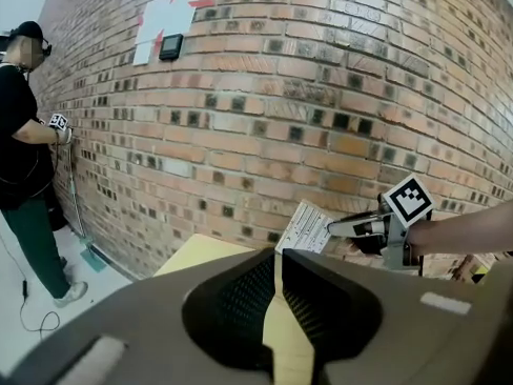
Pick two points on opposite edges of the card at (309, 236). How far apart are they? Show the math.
Actual size ≈ 9.0 cm
Opposite edges: (288, 224), (325, 245)
Size in pixels = √((325 - 288)² + (245 - 224)²) = 43 px
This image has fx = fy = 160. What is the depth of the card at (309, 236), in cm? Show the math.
Depth = focal length × actual size / size in pixels = 160 × 9.0 / 43 = 33.5 cm
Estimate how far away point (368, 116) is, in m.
0.404
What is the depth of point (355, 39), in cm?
34.6
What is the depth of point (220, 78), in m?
0.423
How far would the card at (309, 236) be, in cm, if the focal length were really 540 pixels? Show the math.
Depth = focal length × actual size / size in pixels = 540 × 9.0 / 43 = 113.0 cm
